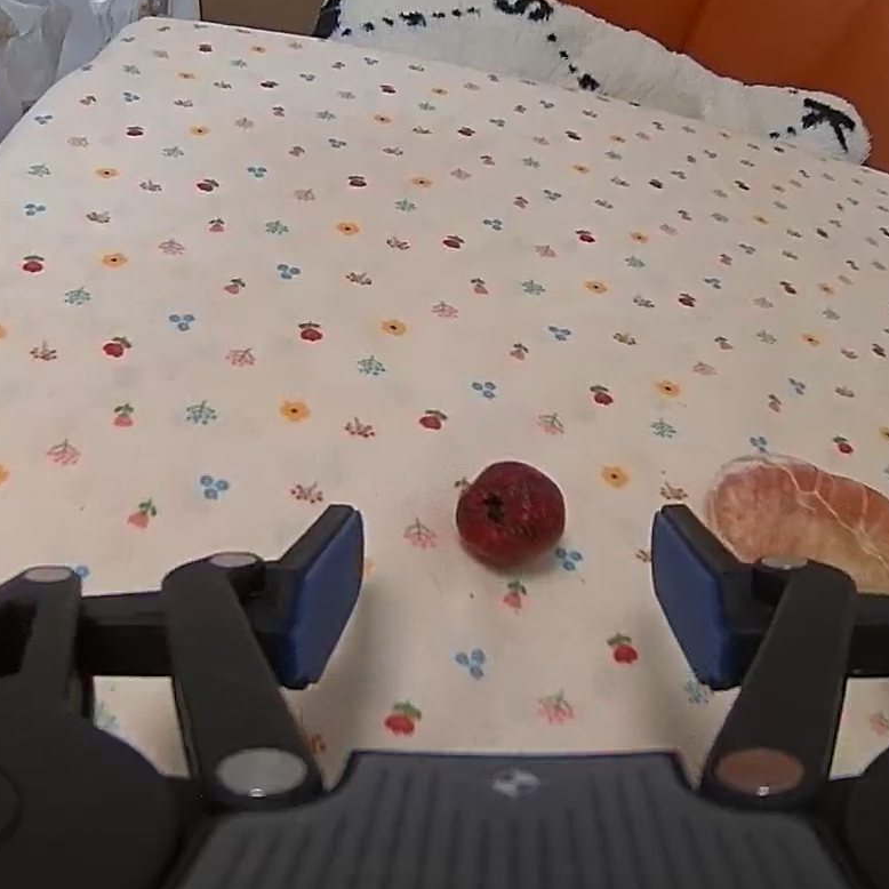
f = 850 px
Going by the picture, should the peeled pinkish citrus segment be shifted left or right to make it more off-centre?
Right
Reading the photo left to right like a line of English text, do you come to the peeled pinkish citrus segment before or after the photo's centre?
After
